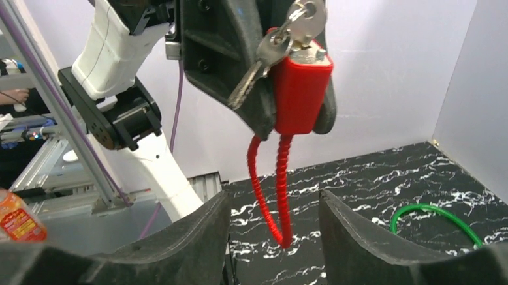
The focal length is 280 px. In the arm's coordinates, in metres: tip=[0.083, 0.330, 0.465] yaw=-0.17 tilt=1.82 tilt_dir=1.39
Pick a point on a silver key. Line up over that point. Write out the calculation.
Silver key: pixel (273, 48)
Where the gripper would land: (273, 195)
Error right in the picture ≈ 0.005 m
Error up in the picture ≈ -0.010 m (as if seen from straight overhead; perspective puts the point's pixel above the landing spot)
Picture right, in the arm's axes = (cos(yaw), sin(yaw)) = (cos(-0.17), sin(-0.17)) = (0.986, -0.169)
Picture up, in the arm's axes = (-sin(yaw), cos(yaw)) = (0.169, 0.986)
Move = error right · picture right + error up · picture up = 0.005 · (0.986, -0.169) + (-0.010) · (0.169, 0.986) = (0.003, -0.011) m
New position = tip + move = (0.083, 0.330) + (0.003, -0.011) = (0.086, 0.319) m
Length of the move = √(0.003² + (-0.011)²) = 0.011 m
Lined up before moving (within 0.02 m)? 0.011 < 0.02, so yes
